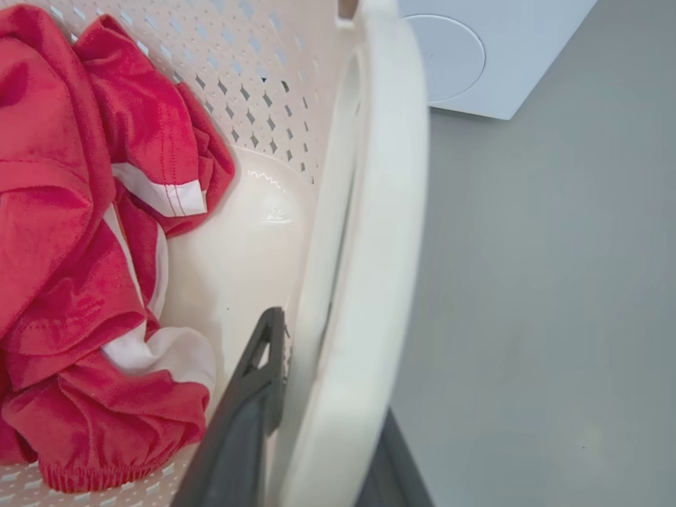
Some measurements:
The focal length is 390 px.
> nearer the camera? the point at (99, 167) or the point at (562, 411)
The point at (99, 167) sits closer.
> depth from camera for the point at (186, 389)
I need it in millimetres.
Approximately 162 mm.
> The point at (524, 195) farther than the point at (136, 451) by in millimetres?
About 77 mm.
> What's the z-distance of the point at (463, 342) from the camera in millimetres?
About 205 mm from the camera.
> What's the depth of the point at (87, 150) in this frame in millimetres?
Somewhere near 161 mm.
